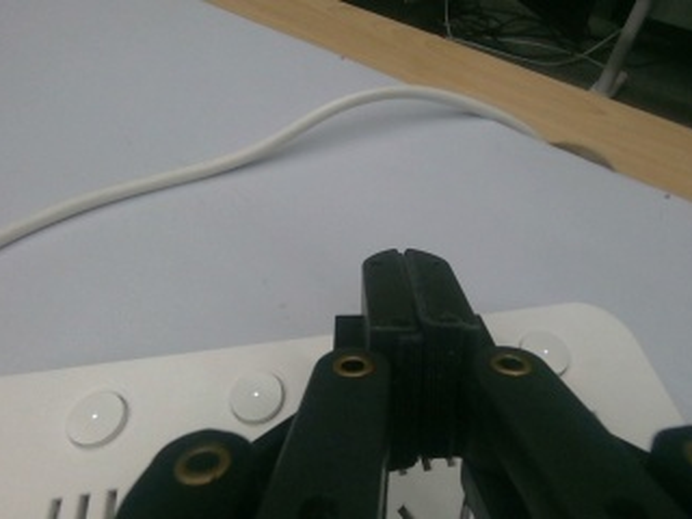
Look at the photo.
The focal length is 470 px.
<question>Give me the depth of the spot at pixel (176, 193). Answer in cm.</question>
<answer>Maybe 22 cm.</answer>
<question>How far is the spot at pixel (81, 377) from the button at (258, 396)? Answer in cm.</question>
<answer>Around 5 cm.</answer>
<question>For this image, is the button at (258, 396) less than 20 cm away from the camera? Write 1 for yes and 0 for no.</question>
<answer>1</answer>
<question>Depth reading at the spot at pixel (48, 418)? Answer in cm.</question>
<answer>I'd say 12 cm.</answer>
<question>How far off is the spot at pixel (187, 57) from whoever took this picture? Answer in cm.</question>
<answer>Somewhere near 29 cm.</answer>
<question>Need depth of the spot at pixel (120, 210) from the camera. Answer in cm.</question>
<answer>About 21 cm.</answer>
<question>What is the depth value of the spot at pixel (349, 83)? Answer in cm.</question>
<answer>27 cm, roughly.</answer>
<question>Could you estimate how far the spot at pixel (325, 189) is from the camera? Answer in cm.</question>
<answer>It's 22 cm away.</answer>
